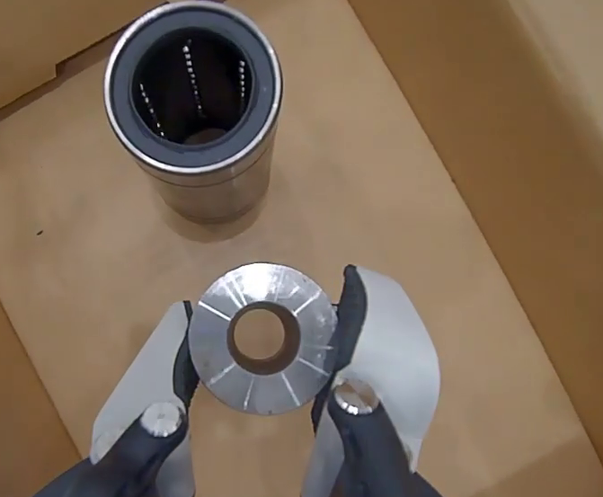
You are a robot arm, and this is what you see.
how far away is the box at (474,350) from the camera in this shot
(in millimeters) 185 mm
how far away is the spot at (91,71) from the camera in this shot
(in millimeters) 189 mm
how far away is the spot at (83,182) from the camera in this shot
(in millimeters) 183 mm
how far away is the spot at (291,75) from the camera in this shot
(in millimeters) 195 mm
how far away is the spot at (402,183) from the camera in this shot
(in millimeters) 192 mm
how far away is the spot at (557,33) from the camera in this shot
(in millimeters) 129 mm
